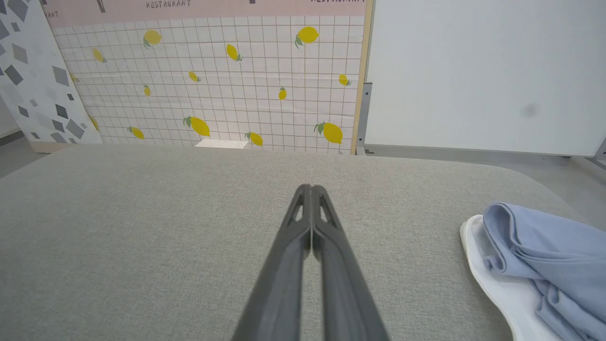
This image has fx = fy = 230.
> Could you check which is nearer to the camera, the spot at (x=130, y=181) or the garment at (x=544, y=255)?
The garment at (x=544, y=255)
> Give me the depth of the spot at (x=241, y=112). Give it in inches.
38.9 in
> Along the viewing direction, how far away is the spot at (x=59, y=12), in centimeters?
84.9 cm
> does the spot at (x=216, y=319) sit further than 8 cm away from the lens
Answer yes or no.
Yes
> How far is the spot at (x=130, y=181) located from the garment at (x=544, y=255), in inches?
21.8 in
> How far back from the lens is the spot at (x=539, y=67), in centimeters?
88.2 cm
